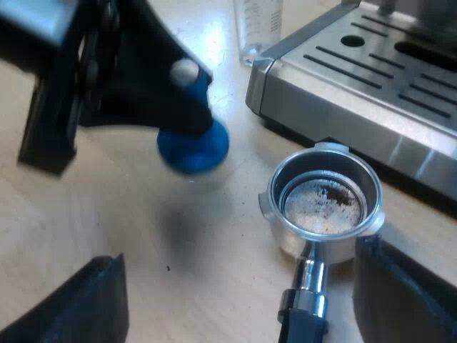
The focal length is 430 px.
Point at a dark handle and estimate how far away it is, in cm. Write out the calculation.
Position in the image: (302, 326)
Edge pixels: (282, 326), (326, 326)
Size in pixels = 326 - 282 = 44 px
Physical size ≈ 2.2 cm
Depth = focal length · physical size / size in pixels = 430 · 2.2 / 44 = 21.5 cm
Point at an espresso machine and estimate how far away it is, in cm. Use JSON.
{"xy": [364, 78], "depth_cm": 31.0}
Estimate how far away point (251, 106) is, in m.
0.351
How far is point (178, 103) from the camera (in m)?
0.247
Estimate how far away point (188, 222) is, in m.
0.306
